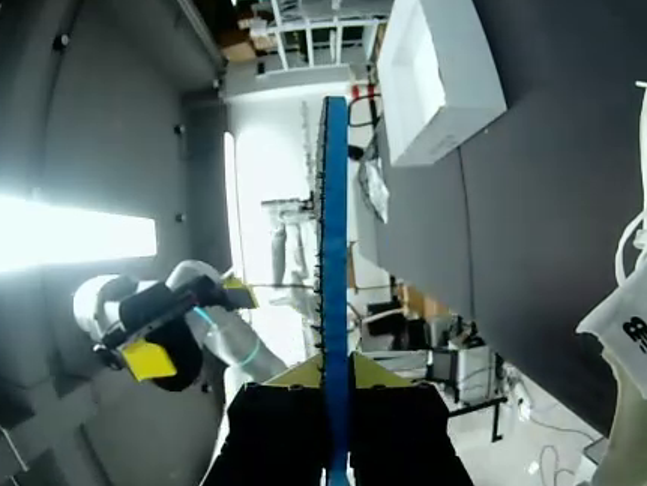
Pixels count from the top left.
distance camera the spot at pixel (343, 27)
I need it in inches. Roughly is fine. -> 167
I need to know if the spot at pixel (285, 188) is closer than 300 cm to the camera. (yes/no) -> No
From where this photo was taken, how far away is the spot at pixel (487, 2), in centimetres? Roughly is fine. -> 33
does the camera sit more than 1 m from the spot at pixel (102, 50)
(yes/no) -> Yes
